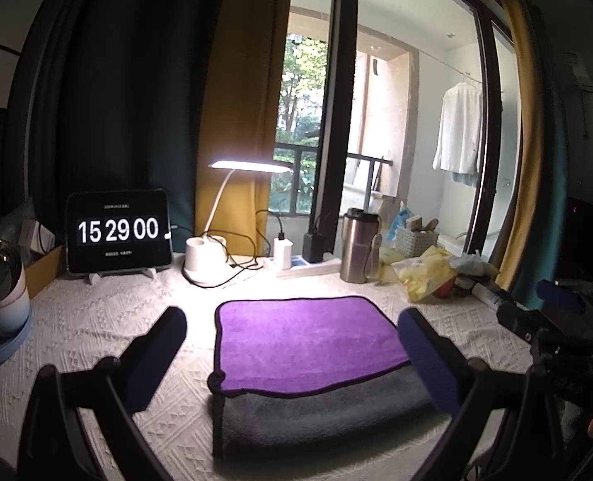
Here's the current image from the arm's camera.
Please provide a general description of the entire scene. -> The photo shows a table with a white textured covering, set before a window with dark and mustard-yellow curtains. A partly folded purple and grey cloth lies between two dark grippers, while a digital display, a lit lamp, a metallic tumbler and assorted items stand behind it. Beyond the glass, a white garment hangs on the right and green foliage is visible outside.
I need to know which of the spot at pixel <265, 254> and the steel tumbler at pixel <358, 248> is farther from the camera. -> spot at pixel <265, 254>
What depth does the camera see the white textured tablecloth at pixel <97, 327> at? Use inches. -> 11.3
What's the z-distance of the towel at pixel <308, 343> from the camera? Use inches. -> 14.1
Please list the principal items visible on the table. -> Digital clock, lamp, power strip, tumbler, cloth, plastic bag
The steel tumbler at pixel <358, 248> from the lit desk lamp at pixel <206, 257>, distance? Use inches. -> 13.0
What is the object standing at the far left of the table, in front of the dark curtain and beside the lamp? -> It is a black-screened digital clock display showing white numerals.
